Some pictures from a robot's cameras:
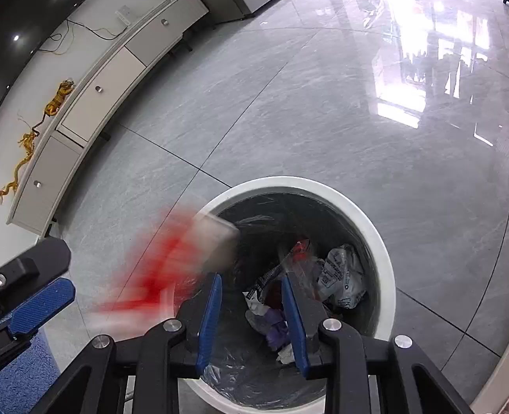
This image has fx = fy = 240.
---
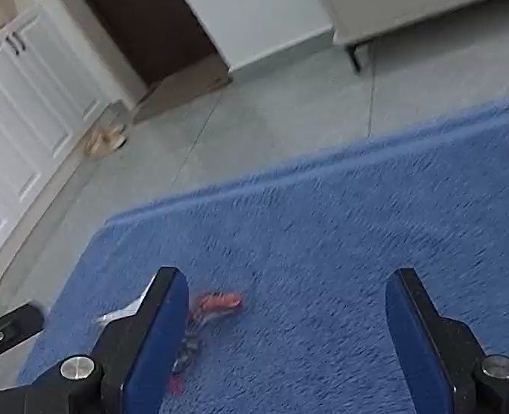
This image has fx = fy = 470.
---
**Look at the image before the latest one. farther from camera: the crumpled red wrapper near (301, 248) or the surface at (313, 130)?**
the surface at (313, 130)

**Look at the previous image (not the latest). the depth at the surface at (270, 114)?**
71.7 centimetres

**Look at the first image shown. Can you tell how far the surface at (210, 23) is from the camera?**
134.5 centimetres

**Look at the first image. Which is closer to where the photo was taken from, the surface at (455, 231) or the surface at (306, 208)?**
the surface at (306, 208)

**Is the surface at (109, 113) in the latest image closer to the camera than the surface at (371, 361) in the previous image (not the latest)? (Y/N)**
N

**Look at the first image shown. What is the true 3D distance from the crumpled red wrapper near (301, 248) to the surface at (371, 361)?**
26.8 centimetres

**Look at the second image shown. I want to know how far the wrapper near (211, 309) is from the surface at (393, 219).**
16.8 centimetres

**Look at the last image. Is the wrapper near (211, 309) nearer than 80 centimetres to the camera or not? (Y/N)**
Y

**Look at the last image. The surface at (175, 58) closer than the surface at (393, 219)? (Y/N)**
N

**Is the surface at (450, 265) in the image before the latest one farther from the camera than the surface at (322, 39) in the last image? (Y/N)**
N

